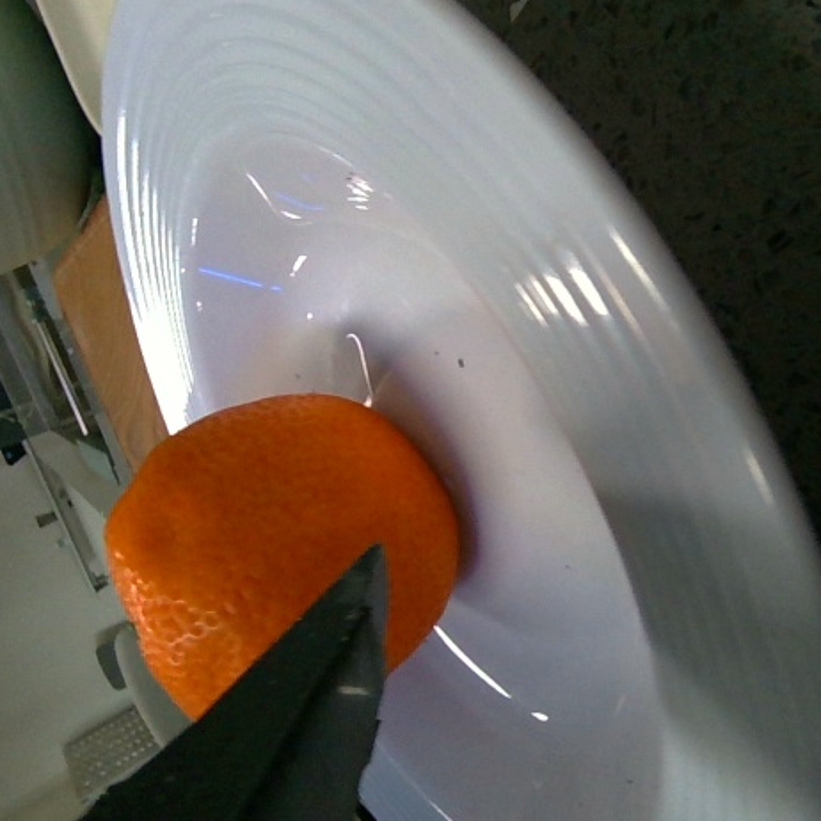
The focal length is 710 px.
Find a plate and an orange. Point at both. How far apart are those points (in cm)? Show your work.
Plate: pixel (361, 212), depth ≈ 13.0 cm
Orange: pixel (258, 502), depth ≈ 13.2 cm
Offset in the image plane ≈ 5.7 cm
Depth offset = 13.2 − 13.0 = 0.2 cm
Total distance = √(offset in the image plane² + depth offset²) = √(5.7² + 0.2²) = 5.7 cm
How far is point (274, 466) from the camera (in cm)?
13.8
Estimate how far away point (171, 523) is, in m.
0.129
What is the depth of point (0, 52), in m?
0.243
